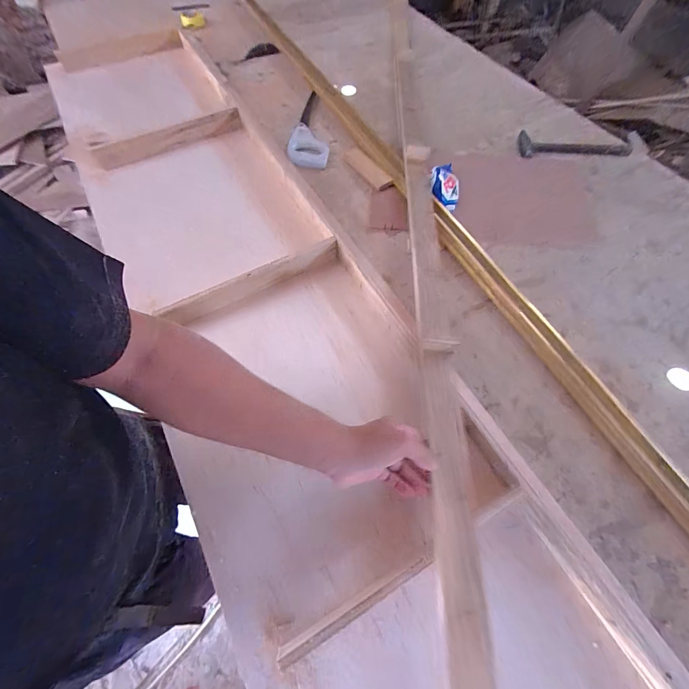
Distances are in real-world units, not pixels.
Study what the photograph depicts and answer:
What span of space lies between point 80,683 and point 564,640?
1.929 ft

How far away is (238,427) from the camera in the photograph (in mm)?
354

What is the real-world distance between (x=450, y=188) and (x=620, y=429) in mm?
567

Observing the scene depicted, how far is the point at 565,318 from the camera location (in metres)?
0.64

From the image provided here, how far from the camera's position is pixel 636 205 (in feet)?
2.53

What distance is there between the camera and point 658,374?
582mm

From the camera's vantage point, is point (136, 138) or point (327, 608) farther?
point (136, 138)

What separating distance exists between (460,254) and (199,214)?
1.945ft

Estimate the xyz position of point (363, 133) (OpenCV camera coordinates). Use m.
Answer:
(0.049, -0.542, 0.860)

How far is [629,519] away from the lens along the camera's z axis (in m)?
0.48

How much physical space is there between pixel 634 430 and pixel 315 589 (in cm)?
52.6

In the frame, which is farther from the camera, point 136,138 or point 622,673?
point 136,138

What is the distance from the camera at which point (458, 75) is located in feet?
3.21

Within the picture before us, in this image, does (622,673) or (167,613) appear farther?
(167,613)

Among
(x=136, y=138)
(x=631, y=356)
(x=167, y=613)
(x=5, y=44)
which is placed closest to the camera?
(x=167, y=613)

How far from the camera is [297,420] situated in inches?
14.33

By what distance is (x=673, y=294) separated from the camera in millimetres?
656

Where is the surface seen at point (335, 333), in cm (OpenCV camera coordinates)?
(-1.8, -2.1, 64.0)

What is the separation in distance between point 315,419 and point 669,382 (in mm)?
625

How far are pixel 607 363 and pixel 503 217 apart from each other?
37.1 centimetres

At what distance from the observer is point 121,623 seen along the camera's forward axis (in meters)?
0.42

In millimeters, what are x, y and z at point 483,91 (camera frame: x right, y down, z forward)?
(393, -717, 949)

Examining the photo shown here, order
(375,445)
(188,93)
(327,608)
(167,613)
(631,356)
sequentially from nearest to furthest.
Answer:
(375,445)
(327,608)
(167,613)
(631,356)
(188,93)
